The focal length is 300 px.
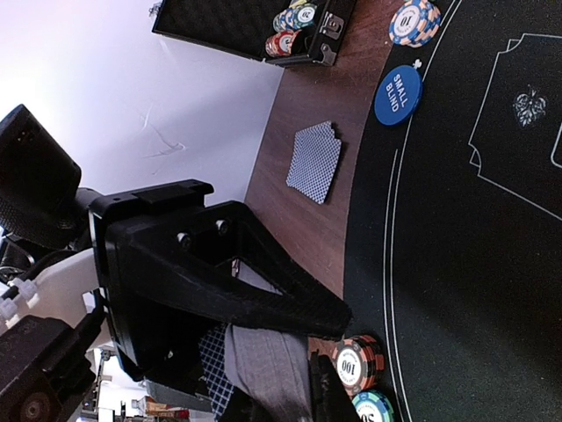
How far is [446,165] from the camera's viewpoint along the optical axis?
0.155 m

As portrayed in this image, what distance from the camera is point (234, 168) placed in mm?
575

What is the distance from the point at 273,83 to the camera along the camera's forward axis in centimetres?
52.7

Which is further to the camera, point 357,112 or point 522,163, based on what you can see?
point 357,112

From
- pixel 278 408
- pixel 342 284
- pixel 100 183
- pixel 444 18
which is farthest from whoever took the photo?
pixel 100 183

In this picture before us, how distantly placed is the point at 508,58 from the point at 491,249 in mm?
104

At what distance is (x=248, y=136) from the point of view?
1.833 feet

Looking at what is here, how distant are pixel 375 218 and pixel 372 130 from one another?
7.1 cm

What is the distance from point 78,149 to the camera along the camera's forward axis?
468mm

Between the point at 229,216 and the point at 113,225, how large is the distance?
5.0cm

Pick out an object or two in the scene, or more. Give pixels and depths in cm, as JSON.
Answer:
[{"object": "blue small-blind button", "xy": [397, 93], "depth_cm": 19.7}]

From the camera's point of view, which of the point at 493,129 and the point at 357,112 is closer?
the point at 493,129

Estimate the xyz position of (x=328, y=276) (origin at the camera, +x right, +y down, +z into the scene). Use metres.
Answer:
(0.037, 0.058, 0.251)

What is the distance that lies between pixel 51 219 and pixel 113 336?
0.072 meters

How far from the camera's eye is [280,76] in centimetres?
52.5

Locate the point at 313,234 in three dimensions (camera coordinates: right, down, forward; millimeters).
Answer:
(27, 25, 287)

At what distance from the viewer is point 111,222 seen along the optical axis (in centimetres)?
10.2

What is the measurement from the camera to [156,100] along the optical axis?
1.594 feet
